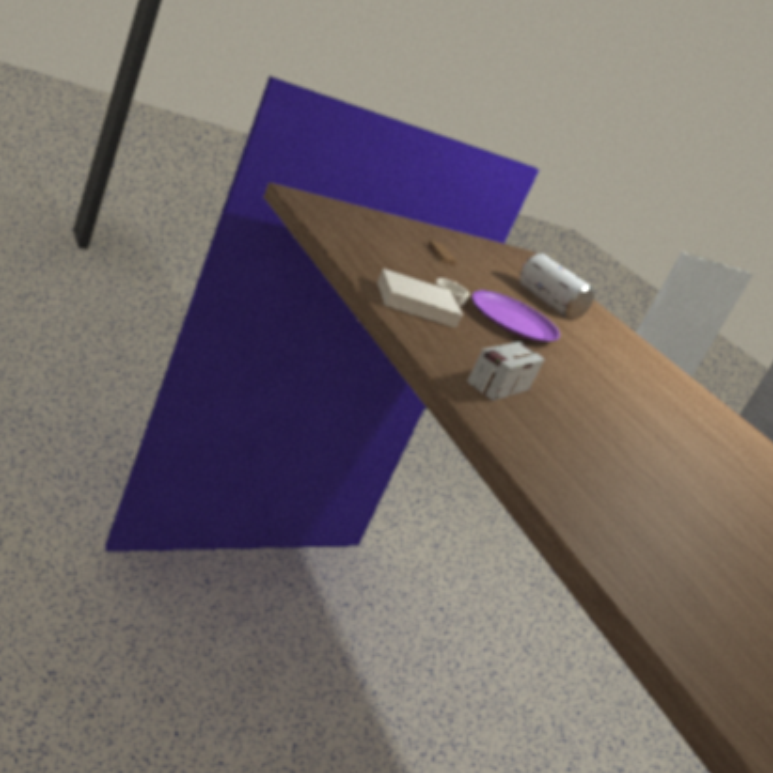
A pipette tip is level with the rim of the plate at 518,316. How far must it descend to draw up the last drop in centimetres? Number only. 1.2
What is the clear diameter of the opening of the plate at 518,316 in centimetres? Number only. 13.8
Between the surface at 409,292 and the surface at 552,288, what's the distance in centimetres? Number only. 36.1
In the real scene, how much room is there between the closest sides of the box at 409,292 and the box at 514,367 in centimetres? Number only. 10.8
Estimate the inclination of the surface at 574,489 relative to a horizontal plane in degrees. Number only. 0
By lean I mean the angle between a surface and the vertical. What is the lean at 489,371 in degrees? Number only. 0
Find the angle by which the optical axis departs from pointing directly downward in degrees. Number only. 65
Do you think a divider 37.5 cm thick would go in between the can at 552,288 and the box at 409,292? No
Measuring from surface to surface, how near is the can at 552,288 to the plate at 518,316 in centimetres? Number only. 8.5
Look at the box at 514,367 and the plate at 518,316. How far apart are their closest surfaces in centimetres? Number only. 13.2
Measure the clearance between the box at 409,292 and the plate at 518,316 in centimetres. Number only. 4.5
